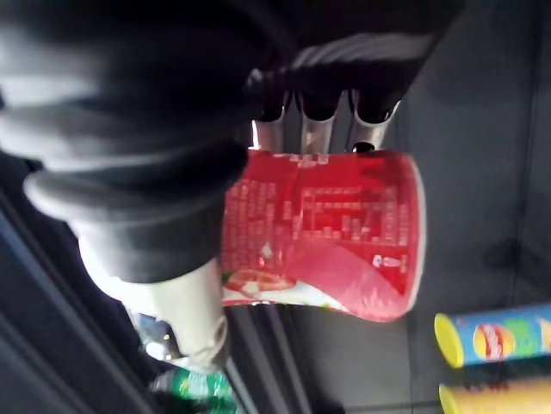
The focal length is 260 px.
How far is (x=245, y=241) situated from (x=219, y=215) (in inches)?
1.02

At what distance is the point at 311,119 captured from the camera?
0.122 metres

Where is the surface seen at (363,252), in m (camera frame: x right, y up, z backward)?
(0.031, -0.012, -0.085)

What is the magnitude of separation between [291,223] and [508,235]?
0.499 m

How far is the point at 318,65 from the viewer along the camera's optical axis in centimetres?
7.2

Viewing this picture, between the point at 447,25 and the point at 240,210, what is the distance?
0.076m

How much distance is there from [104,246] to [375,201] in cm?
7.8

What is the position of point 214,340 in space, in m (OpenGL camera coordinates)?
(-0.017, -0.039, -0.082)

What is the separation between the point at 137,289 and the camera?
0.217ft

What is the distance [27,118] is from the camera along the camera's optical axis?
44mm

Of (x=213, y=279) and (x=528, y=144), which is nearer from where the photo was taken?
(x=213, y=279)

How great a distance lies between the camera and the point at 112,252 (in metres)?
0.060

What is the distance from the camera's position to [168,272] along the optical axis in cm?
6.4

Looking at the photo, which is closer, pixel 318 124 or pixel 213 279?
pixel 213 279

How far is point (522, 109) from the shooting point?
34.1 cm

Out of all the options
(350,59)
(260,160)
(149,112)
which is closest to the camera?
(149,112)

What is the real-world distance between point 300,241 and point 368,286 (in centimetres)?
2.7

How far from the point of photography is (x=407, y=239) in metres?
0.083

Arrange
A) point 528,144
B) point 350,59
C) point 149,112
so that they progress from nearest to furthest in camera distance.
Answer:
1. point 149,112
2. point 350,59
3. point 528,144

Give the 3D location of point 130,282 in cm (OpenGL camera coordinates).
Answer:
(-3.4, -1.6, -6.5)

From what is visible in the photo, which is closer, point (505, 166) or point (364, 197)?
point (364, 197)

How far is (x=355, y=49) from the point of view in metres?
0.066

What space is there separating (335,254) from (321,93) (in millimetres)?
53
